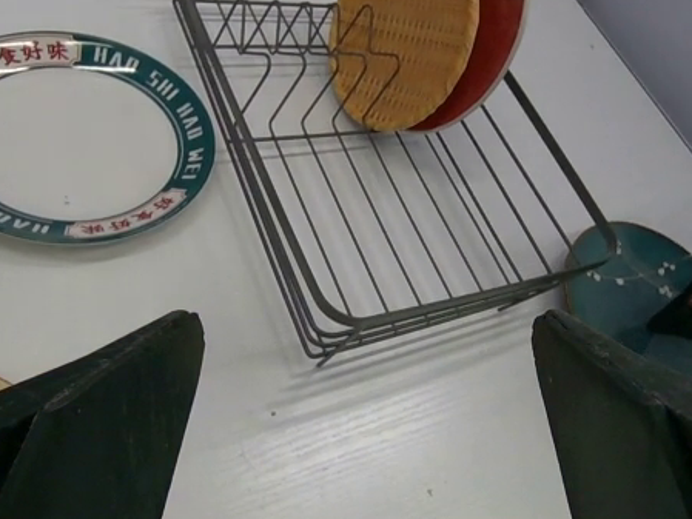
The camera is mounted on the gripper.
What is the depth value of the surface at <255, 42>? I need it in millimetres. 586 mm.
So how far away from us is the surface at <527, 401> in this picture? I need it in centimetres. 47.2 cm.
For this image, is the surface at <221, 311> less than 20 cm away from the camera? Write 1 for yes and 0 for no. 0
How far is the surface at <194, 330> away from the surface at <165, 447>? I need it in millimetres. 31 mm.
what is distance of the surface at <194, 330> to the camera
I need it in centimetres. 15.0 cm.
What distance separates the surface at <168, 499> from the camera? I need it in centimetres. 36.1 cm.
